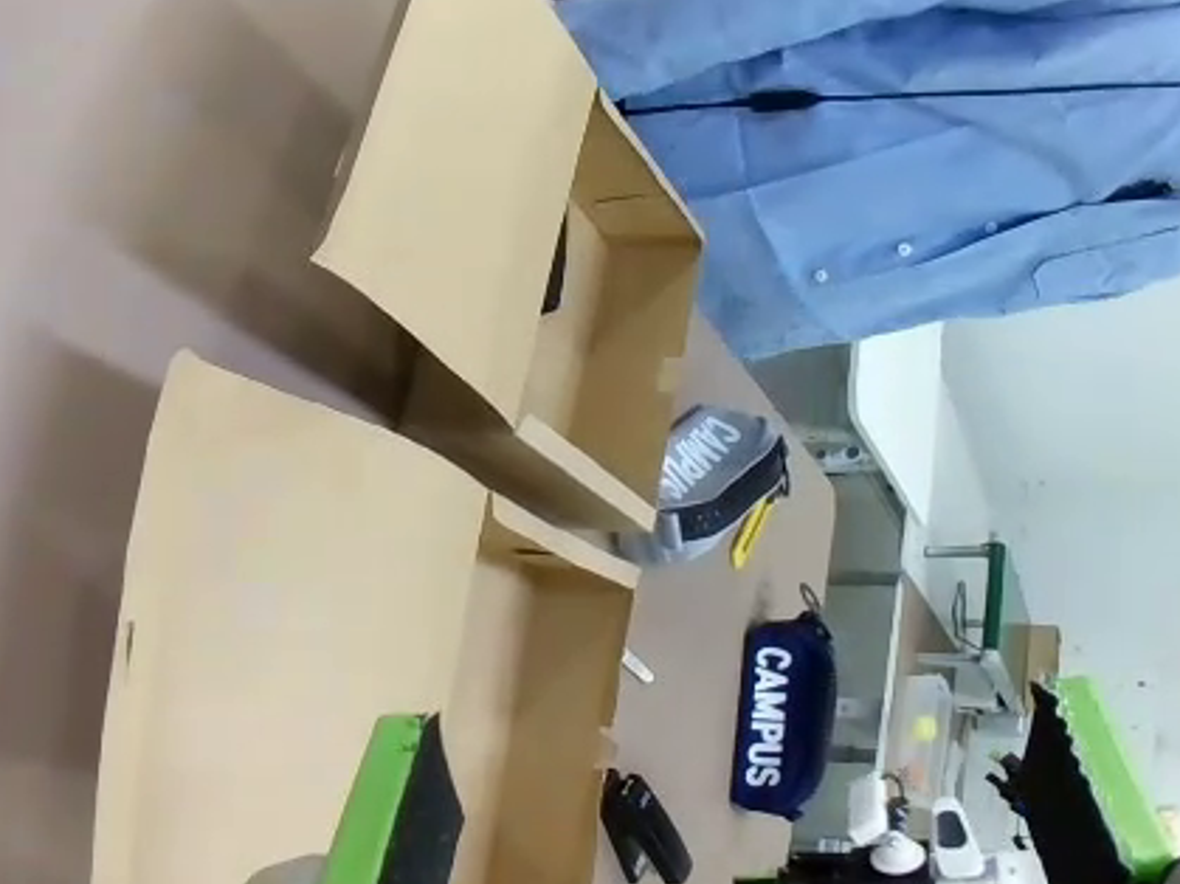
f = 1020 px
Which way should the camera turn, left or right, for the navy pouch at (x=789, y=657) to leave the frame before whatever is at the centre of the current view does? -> left
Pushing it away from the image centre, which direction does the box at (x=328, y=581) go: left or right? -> left
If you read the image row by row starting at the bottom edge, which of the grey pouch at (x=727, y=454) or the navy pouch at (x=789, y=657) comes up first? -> the navy pouch
